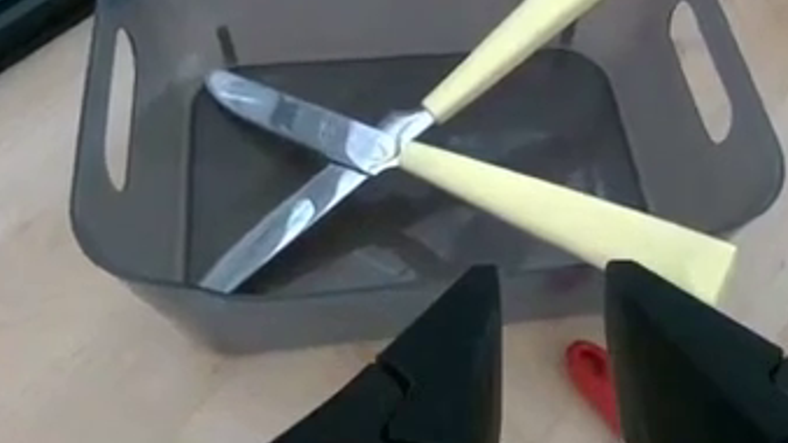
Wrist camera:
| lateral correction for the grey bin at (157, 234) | Left |
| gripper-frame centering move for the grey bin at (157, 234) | Left: 11.7 cm, then down: 5.4 cm |
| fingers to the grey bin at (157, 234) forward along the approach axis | 12.9 cm |
